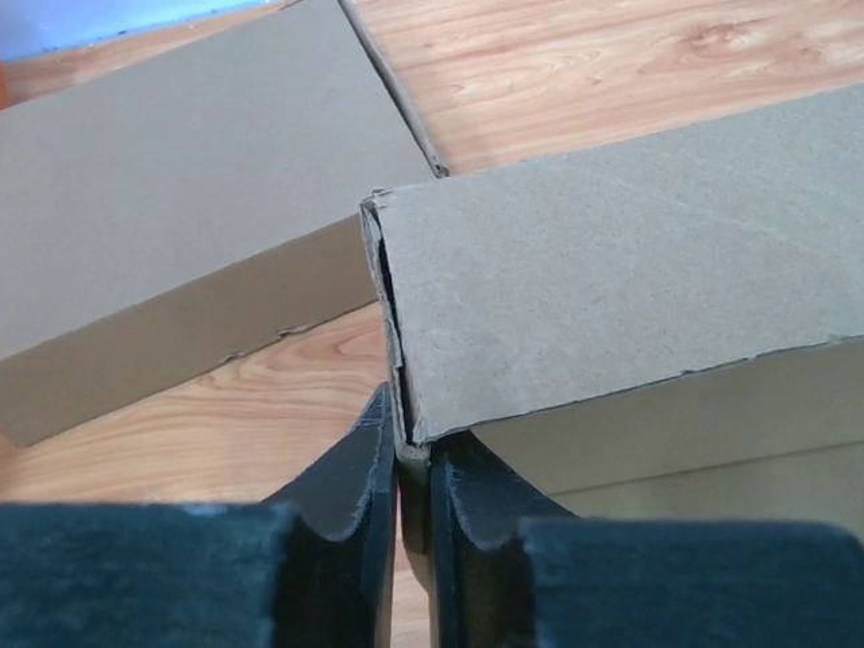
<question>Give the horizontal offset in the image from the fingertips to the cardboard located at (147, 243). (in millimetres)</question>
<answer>left: 131</answer>
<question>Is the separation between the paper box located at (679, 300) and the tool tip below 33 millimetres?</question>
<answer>no</answer>
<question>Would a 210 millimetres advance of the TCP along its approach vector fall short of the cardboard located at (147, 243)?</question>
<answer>no</answer>
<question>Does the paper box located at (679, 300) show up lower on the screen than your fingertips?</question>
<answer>no</answer>
